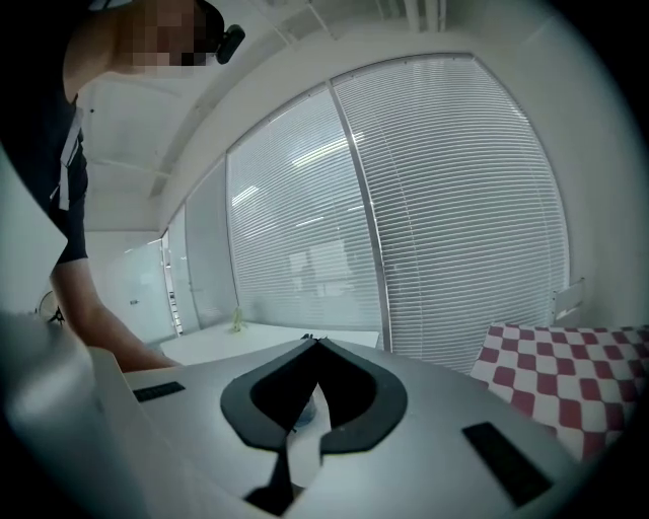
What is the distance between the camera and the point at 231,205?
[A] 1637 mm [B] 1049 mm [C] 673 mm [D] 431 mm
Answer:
[B]
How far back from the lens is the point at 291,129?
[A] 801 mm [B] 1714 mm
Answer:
[A]
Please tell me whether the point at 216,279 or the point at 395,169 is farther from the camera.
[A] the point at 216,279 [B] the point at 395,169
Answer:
[A]
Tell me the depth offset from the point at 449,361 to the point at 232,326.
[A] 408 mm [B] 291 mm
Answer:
[A]
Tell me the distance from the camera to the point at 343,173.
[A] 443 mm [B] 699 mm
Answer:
[B]
